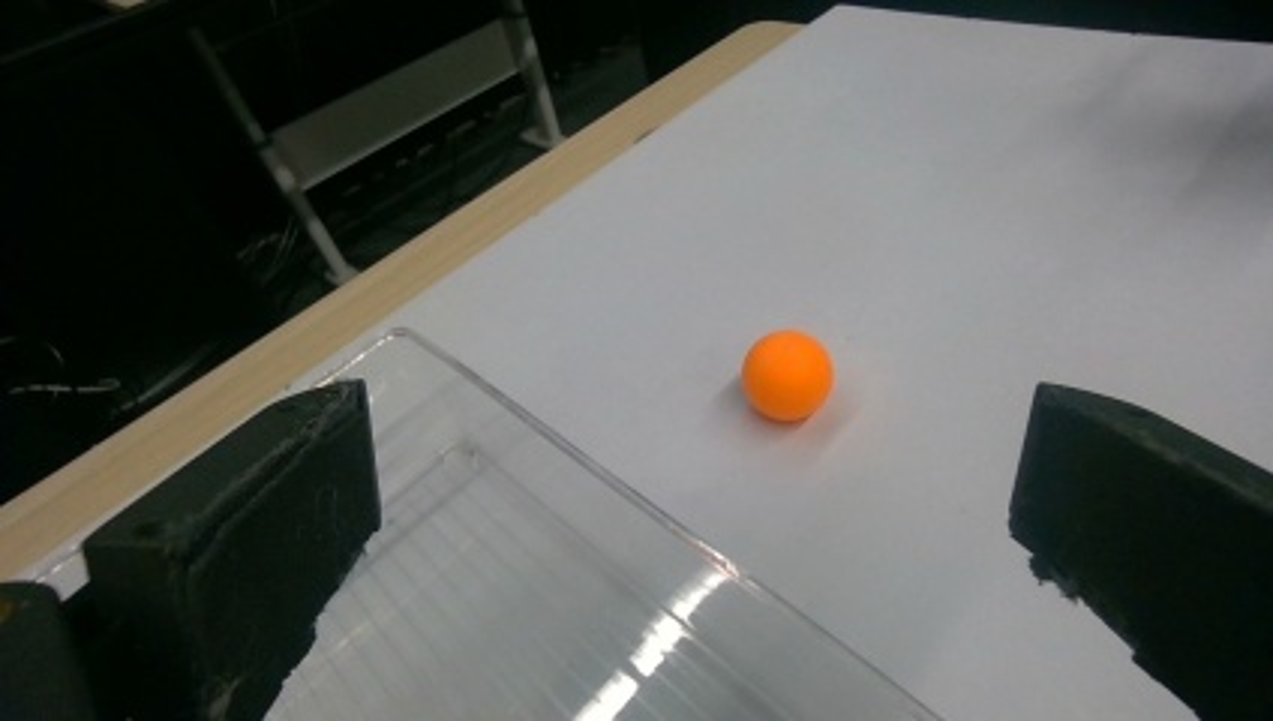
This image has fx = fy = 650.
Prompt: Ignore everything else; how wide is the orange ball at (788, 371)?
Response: 4.0 cm

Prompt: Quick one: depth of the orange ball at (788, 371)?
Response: 28.3 cm

